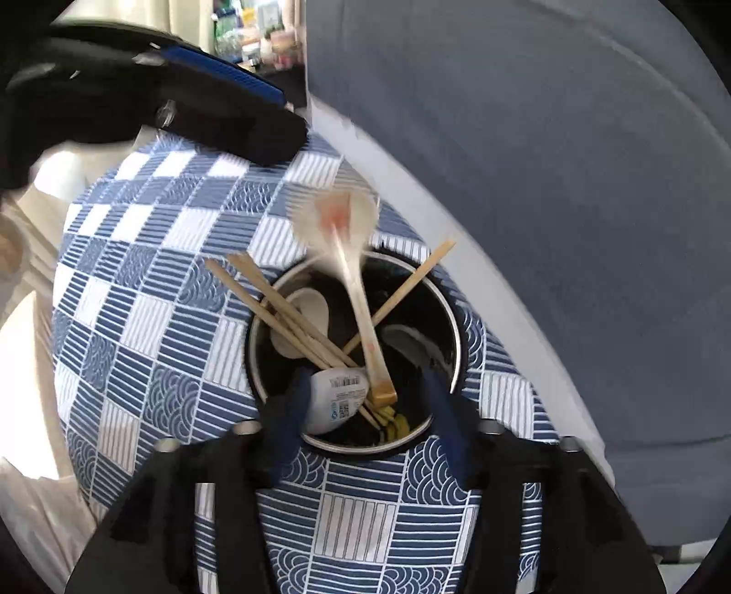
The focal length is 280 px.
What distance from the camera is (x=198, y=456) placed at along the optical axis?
0.226 feet

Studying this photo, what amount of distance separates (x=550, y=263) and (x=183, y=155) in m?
0.632

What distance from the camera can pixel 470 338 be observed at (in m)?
0.298

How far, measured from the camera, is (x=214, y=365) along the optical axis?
0.265 meters

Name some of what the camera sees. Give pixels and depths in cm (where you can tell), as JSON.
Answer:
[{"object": "round metal utensil holder", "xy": [450, 315], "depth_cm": 13.4}, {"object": "blurred white spoon", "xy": [351, 274], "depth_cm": 13.9}, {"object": "blue-and-white checked cloth", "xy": [150, 284], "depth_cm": 29.7}, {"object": "label", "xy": [339, 395]}]

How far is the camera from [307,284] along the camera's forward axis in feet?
0.478

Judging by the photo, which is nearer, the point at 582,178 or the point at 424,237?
the point at 582,178

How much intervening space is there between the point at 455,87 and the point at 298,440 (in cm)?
34.5

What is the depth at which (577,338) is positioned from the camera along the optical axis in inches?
9.69

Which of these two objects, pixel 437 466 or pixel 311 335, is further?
pixel 437 466

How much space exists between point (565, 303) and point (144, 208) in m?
0.627

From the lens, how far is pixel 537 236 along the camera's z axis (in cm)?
24.7

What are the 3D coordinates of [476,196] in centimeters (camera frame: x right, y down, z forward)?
(13.5, -13.0, 30.3)

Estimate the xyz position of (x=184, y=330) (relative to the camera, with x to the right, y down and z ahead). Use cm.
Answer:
(-20.9, 3.0, 27.7)

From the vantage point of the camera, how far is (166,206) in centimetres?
35.5

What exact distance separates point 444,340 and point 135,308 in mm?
371

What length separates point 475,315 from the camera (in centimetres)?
31.2

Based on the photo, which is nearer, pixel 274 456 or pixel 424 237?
pixel 274 456
